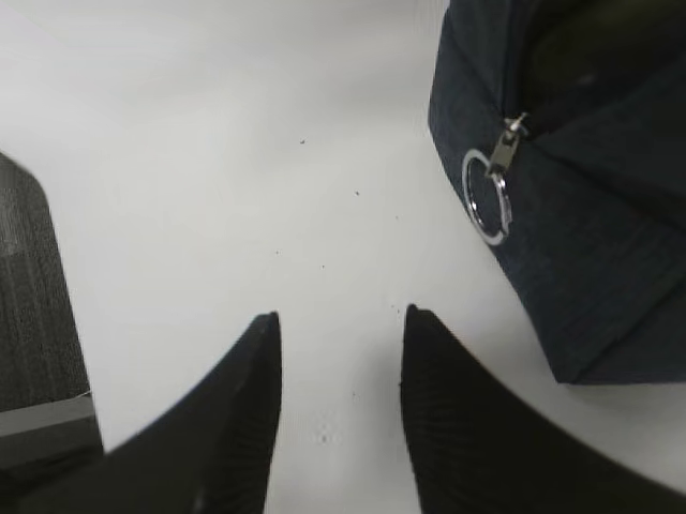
[request] For pixel (334, 94) and pixel (577, 379), which is farther from the camera?
[reply] pixel (334, 94)
[request] I wonder if pixel (486, 144) is further away from the camera than pixel (279, 172). Write 1 for yes and 0 for no.
[reply] 0
[request] What is the distance between pixel (334, 94) and pixel (577, 379), measured point to point in inches? Round it.
[reply] roughly 7 inches
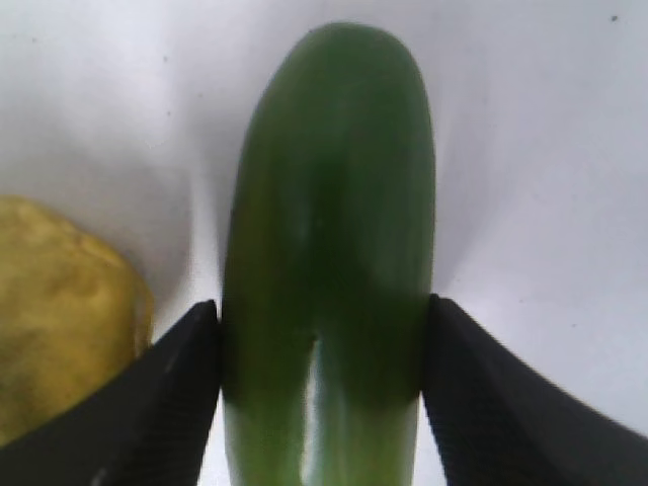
[request] For pixel (426, 443) and pixel (622, 222), which is farther from the camera?
[reply] pixel (426, 443)
[request] I wonder if pixel (547, 45) is further away from the camera than pixel (88, 417). Write 1 for yes and 0 for no.
[reply] 1
[request] What is the distance between pixel (622, 222) and pixel (503, 205), measured point to point in inches? Round it.
[reply] roughly 1 inch
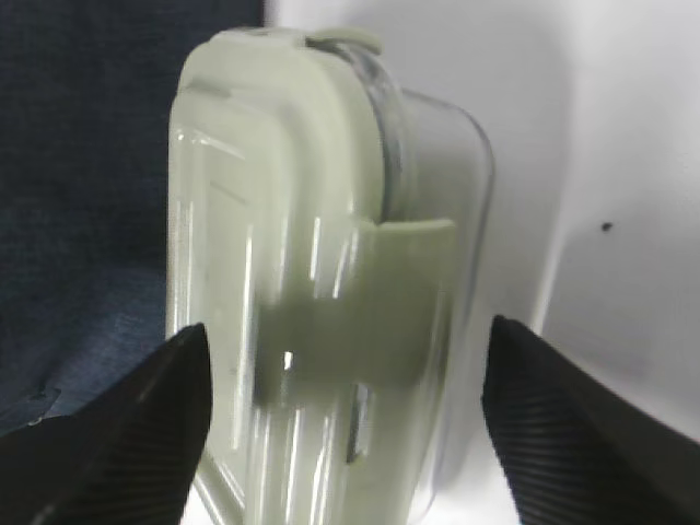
[request] For pixel (523, 128) and pixel (92, 487), which is farther from the camera?
[reply] pixel (523, 128)
[request] I wonder if pixel (24, 20) is further away from the camera than pixel (224, 489). Write 1 for yes and 0 for no.
[reply] 1
[request] What is the distance between pixel (149, 51) and pixel (224, 489), measured point to point in inches? Round it.
[reply] roughly 7 inches
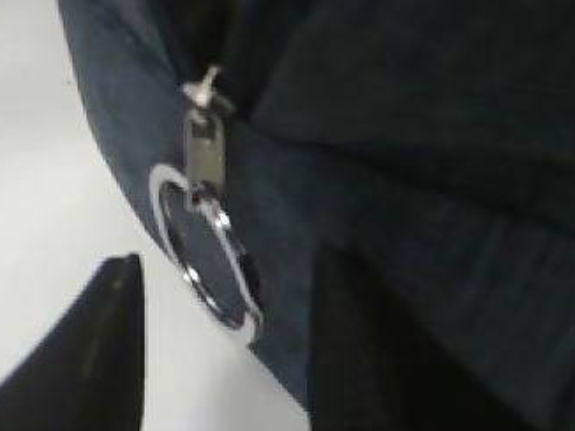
[request] For pixel (191, 345) and pixel (496, 251), which is farther from the camera?
[reply] pixel (191, 345)
[request] I wonder if pixel (4, 355) is further away from the camera than pixel (560, 340). Write 1 for yes and 0 for no.
[reply] 1
[request] What is the distance between pixel (4, 355) and pixel (307, 272), measured point to point in inches? Round it.
[reply] roughly 4 inches
